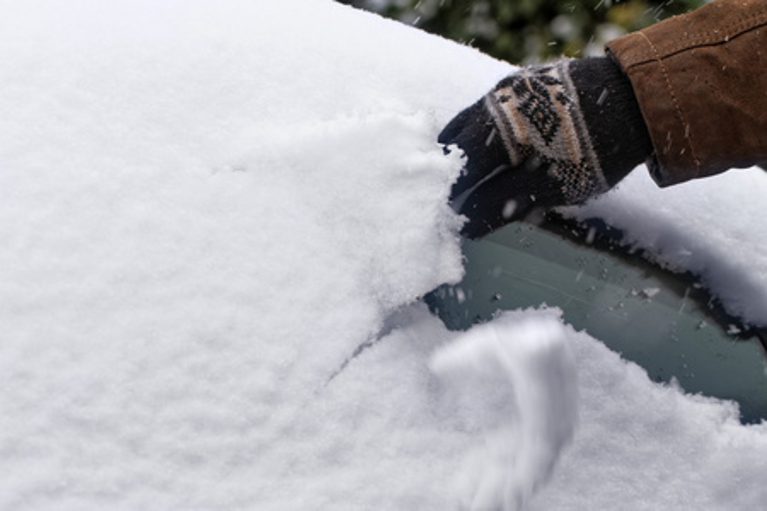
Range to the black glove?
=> 88.4 cm
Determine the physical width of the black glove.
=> 10.4 cm
